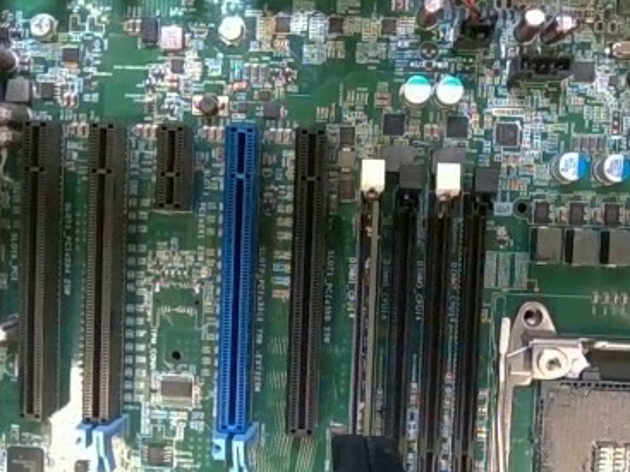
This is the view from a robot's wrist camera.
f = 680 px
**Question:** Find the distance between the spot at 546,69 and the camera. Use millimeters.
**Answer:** It's about 193 millimeters away.

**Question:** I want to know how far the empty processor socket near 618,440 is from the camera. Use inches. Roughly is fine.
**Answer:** About 8 inches from the camera.

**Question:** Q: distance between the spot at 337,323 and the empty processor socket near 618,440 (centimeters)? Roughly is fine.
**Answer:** Just about 9 centimeters.

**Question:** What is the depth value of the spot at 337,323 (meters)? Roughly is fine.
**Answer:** About 0.20 meters.

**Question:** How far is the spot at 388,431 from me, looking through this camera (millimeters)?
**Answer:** Looks like 202 millimeters.

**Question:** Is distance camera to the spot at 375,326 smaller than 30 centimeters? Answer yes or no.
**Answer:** Yes.

